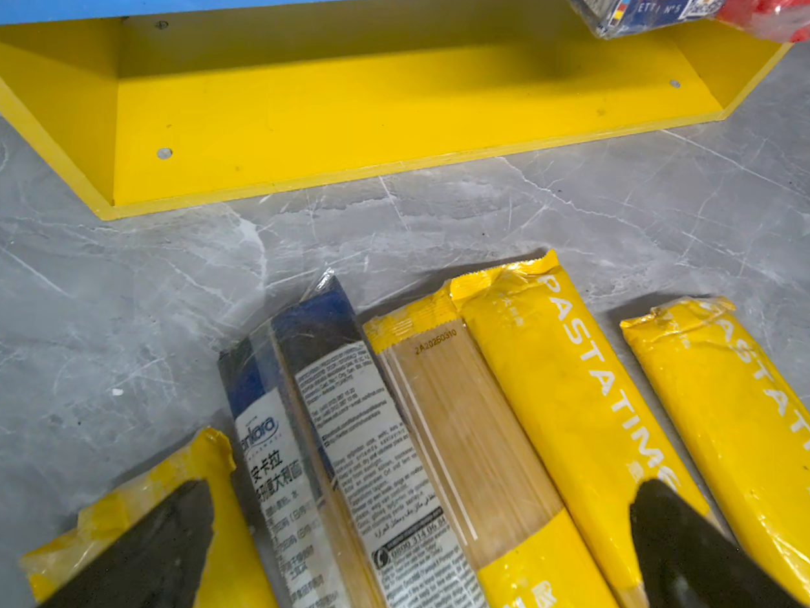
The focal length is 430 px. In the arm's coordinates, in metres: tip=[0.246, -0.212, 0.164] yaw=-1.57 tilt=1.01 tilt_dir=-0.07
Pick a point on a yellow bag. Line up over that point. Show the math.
Yellow bag: pixel (237, 607)
Spot straight below the gripper: (392, 522)
Offset right in the image: about -0.064 m
Offset up in the image: about -0.028 m
Image right, in the arm's axes = (cos(yaw), sin(yaw)) = (cos(-1.57), sin(-1.57)) = (0.001, -1.000)
Image up, in the arm's axes = (-sin(yaw), cos(yaw)) = (1.000, 0.001)
Move = offset right * image right + offset up * image up = -0.064 * (0.001, -1.000) + (-0.028) * (1.000, 0.001) = (-0.028, 0.064) m
Goal = tip + move = (0.246, -0.212) + (-0.028, 0.064) = (0.218, -0.148) m
Length of the move = sqrt((-0.028)^2 + 0.064^2) = 0.070 m
Lined up to begin with (within 0.02 m)? 0.070 >= 0.02, so no
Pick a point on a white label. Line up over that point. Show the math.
White label: pixel (426, 578)
Spot straight below the gripper: (392, 522)
Offset right in the image: about 0.015 m
Offset up in the image: about -0.019 m
Image right, in the arm's axes = (cos(yaw), sin(yaw)) = (cos(-1.57), sin(-1.57)) = (0.001, -1.000)
Image up, in the arm's axes = (-sin(yaw), cos(yaw)) = (1.000, 0.001)
Move = offset right * image right + offset up * image up = 0.015 * (0.001, -1.000) + (-0.019) * (1.000, 0.001) = (-0.019, -0.015) m
Goal = tip + move = (0.246, -0.212) + (-0.019, -0.015) = (0.227, -0.227) m
Length of the move = sqrt((-0.019)^2 + (-0.015)^2) = 0.024 m
Lined up to begin with (within 0.02 m)? 0.024 >= 0.02, so no
